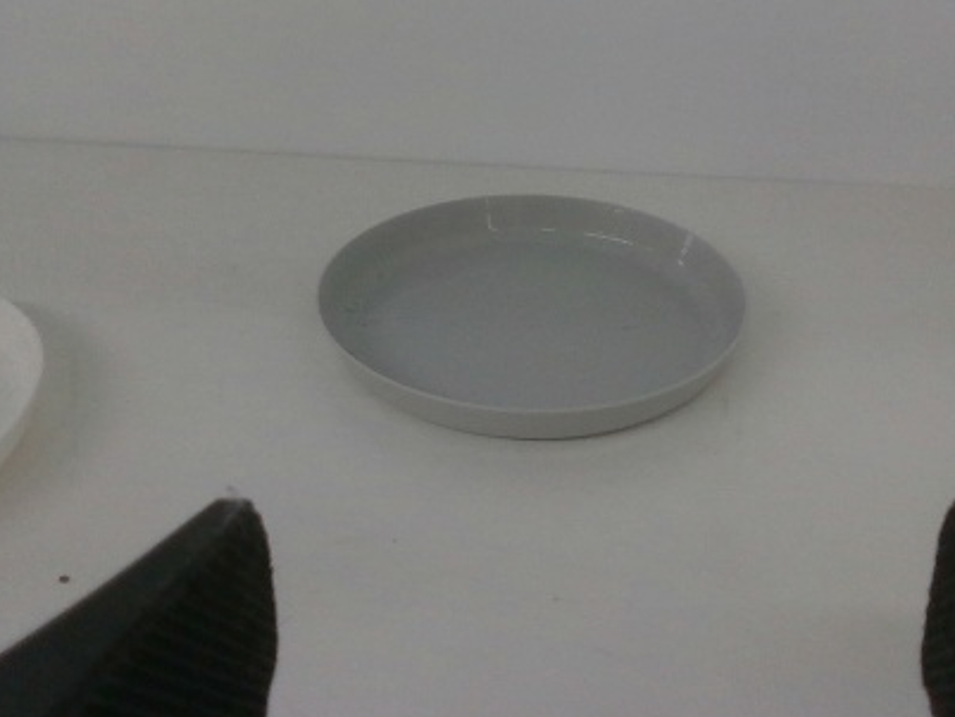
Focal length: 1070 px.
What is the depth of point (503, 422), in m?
0.39
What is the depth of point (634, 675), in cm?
31.0
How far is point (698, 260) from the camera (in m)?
0.50
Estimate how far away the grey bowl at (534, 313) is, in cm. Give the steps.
Real size ~ 17.7 cm
Edges: (322, 318), (744, 318)
Apparent size = 744 - 322 = 422 px
Distance = focal length * real size / apparent size = 1070 * 17.7 / 422 = 44.9 cm
